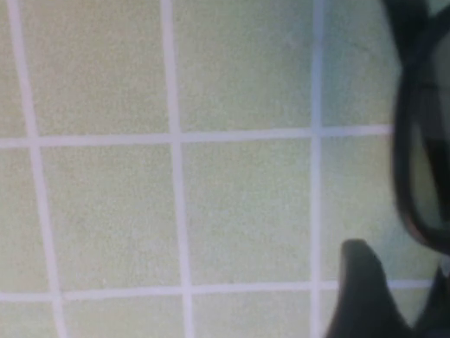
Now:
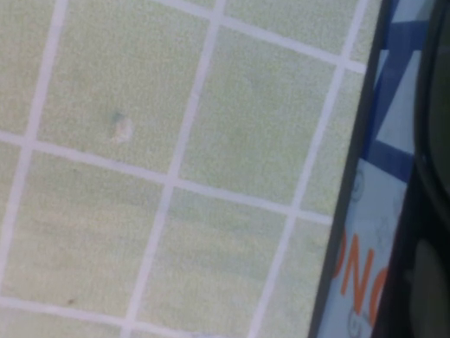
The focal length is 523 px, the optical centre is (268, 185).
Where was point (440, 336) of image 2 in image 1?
on the gripper
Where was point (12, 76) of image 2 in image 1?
out of view
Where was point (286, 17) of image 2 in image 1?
out of view
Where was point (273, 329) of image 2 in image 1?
out of view
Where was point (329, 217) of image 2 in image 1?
out of view
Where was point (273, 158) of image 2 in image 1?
out of view
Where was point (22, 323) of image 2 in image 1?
out of view
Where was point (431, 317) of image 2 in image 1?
on the gripper
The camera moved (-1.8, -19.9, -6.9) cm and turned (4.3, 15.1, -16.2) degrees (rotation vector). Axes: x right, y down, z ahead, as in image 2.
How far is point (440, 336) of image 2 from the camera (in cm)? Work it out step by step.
In image 1: it moves with the camera, so can't triangulate
Depth ~ 7.8 cm
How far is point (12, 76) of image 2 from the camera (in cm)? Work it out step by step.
In image 1: out of view, so can't triangulate
Depth ~ 13.9 cm
